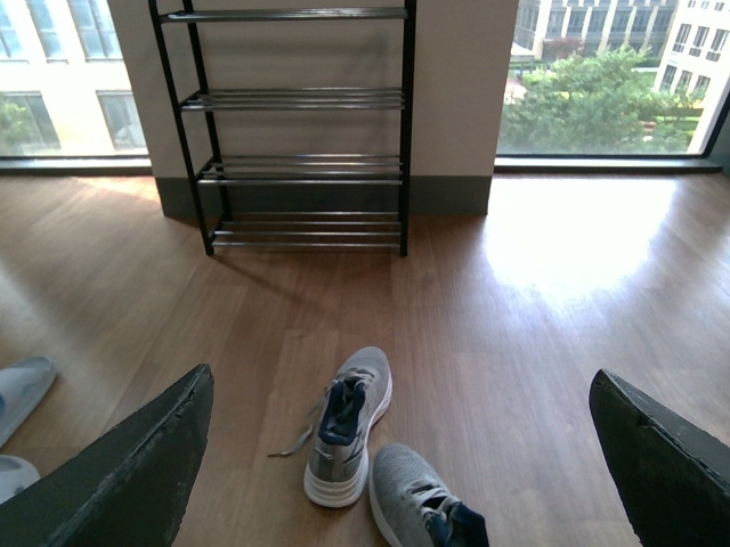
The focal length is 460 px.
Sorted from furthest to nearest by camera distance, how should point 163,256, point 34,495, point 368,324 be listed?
point 163,256
point 368,324
point 34,495

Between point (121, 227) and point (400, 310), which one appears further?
point (121, 227)

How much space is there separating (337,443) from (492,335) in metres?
0.44

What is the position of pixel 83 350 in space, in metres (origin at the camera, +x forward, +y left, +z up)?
(0.841, 0.526, -0.134)

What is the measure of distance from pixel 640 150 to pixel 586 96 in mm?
299

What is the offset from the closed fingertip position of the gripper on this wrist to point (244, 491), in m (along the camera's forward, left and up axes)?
(0.517, 0.173, -0.269)

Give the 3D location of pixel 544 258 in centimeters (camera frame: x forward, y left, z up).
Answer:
(111.5, -44.1, 5.1)

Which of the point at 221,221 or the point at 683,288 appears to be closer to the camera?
the point at 683,288

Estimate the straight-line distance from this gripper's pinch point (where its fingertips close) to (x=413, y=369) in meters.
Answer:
0.71

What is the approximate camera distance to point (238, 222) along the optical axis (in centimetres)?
128.5

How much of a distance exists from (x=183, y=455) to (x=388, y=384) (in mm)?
626

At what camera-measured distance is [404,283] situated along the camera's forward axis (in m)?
1.03

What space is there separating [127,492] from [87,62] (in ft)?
5.98

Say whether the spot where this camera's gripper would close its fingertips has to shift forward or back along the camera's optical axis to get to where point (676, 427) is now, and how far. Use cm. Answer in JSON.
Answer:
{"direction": "back", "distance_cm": 2.2}

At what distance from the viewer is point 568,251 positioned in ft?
3.76

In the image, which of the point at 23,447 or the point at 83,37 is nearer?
the point at 23,447

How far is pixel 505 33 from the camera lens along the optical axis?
105.2cm

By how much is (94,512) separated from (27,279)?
1.24m

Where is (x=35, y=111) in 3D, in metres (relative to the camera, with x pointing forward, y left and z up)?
(1.565, 1.147, 0.585)

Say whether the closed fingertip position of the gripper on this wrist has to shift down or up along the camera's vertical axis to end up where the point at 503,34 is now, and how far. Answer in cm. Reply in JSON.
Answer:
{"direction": "up", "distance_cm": 59.4}

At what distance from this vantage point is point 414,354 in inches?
32.60

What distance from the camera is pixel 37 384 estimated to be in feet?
2.41

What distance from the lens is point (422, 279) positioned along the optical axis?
1.04m

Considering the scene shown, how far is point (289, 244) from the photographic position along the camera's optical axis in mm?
1163

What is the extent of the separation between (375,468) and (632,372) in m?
0.51

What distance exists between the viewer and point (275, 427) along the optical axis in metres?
0.70

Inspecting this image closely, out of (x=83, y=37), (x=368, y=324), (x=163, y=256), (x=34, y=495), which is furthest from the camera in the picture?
(x=83, y=37)
